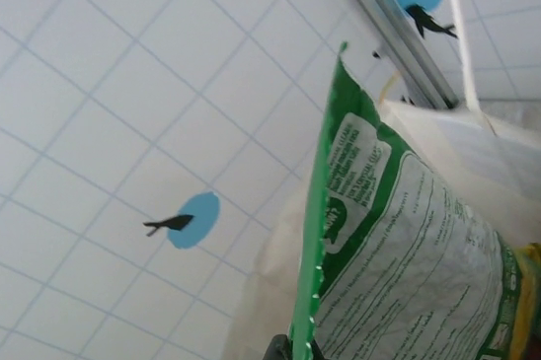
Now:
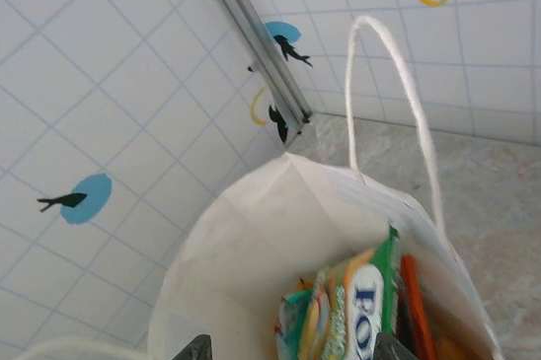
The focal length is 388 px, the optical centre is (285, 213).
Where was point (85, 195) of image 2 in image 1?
[191, 217]
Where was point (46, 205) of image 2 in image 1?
[153, 229]
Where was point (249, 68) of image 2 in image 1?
[374, 54]
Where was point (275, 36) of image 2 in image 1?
[407, 8]
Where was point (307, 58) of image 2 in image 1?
[451, 28]
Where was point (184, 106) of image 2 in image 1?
[297, 107]
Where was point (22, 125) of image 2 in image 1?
[124, 145]
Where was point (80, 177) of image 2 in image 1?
[186, 197]
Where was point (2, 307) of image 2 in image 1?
[116, 335]
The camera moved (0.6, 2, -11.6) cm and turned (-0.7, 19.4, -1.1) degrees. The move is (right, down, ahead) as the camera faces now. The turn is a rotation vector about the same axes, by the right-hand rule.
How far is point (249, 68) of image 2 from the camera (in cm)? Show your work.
Same point in image 1: (374, 54)
Lens distortion: small
With the camera's turn undone = (374, 54) rotated by (0.7, -19.4, 1.1) degrees = (244, 52)
Parallax in y = 52 - 68 = -16 px
Pixels from centre = 52 - 213 = -161 px
Depth = (focal length × move down - pixels from centre × move ahead) / parallax = (388 × 2 - (-161) × (-11.6)) / (-16) = (776 - 1867.6) / (-16) = -1091.6 / (-16) = 68.2 cm
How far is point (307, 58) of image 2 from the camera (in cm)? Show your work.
Same point in image 1: (451, 28)
Lens distortion: small
With the camera's turn undone = (451, 28) rotated by (0.7, -19.4, 1.1) degrees = (314, 39)
Parallax in y = 39 - 58 = -19 px
Pixels from centre = 39 - 213 = -174 px
Depth = (focal length × move down - pixels from centre × move ahead) / parallax = (388 × 2 - (-174) × (-11.6)) / (-19) = (776 - 2018.4) / (-19) = -1242.4 / (-19) = 65.4 cm
